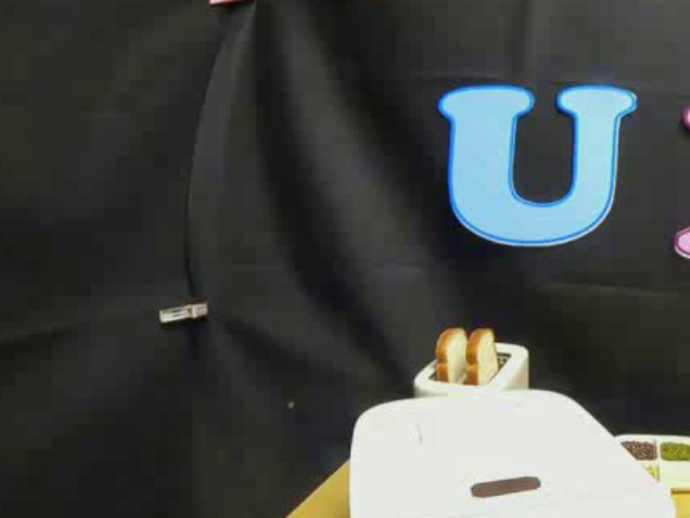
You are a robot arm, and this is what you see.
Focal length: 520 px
**Question:** Estimate the camera's range to the spot at (611,340). (Unit: centimeters) Digits only.
**Answer:** 74.7

**Question:** What's the depth of the spot at (687,321) in this frame, in centimeters? Digits only.
**Answer:** 68.0

**Question:** Depth to the spot at (415,354), please. (Unit: centimeters) Digits only.
**Answer:** 91.7

**Question:** Please tell me the depth of the spot at (679,40) as seen from the camera. (Unit: centimeters) Digits only.
**Answer:** 66.5

**Question:** The spot at (284,437) — depth, in centimeters? Digits only.
**Answer:** 104.2

